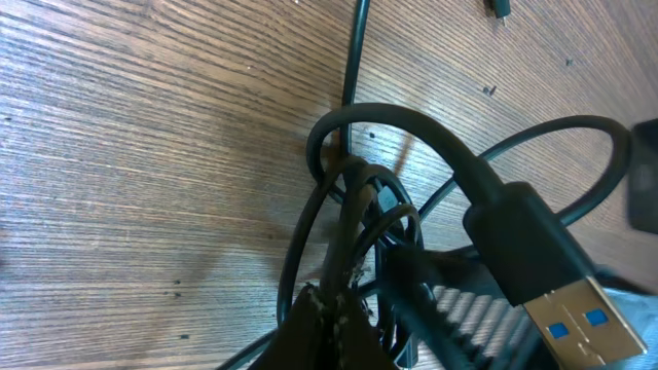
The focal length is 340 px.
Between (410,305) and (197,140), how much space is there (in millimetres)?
103

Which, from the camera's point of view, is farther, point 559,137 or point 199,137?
point 559,137

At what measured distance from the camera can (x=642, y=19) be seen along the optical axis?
272mm

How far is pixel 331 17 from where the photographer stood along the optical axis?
0.469ft

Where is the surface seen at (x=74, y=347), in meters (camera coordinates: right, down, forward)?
(-0.105, 0.067, 0.136)

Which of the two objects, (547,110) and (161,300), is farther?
(547,110)

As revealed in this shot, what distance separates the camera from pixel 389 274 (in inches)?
4.99

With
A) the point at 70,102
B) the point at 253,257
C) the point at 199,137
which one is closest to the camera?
the point at 70,102

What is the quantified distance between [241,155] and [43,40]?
72 mm

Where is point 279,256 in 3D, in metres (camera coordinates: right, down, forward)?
(-0.026, 0.036, 0.172)

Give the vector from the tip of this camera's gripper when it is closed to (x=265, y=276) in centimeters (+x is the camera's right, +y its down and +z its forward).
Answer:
(-3.2, 1.3, 7.7)

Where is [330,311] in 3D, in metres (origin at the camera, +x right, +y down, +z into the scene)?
(0.000, 0.031, 0.082)

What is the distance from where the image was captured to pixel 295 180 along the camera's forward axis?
0.16m

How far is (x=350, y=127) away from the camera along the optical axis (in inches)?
6.47

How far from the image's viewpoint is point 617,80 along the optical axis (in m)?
0.29

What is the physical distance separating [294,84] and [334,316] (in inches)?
3.97

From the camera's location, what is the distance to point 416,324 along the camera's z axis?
0.391 ft

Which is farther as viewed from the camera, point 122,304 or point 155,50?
point 122,304

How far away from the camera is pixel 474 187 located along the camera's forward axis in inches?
4.29

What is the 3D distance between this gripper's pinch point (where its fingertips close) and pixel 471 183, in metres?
0.06

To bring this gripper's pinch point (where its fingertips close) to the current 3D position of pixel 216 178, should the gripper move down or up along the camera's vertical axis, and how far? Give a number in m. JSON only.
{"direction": "up", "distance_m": 0.037}

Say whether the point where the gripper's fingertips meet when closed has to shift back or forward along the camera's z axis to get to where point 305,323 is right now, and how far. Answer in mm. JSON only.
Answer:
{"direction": "back", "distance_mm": 23}

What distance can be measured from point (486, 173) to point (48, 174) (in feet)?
0.48

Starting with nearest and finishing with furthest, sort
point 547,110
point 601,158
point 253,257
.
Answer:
1. point 253,257
2. point 547,110
3. point 601,158

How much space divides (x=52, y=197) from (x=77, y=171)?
1.2 centimetres

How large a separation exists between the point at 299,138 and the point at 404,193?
5.9cm

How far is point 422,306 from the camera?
4.68 inches
